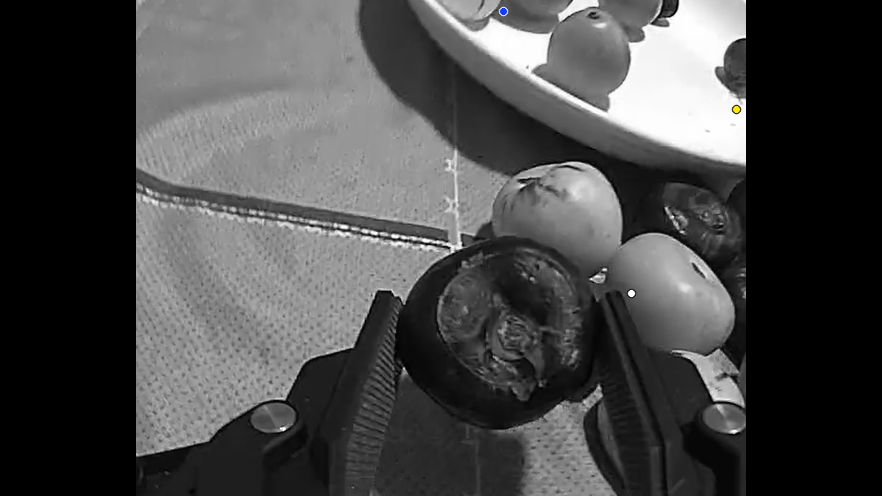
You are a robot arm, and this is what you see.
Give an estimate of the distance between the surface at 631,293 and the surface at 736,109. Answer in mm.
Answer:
184mm
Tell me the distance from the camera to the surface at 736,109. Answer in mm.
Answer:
286mm
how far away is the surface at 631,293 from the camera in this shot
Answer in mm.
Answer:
165mm
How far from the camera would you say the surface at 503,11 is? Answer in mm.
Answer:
284mm
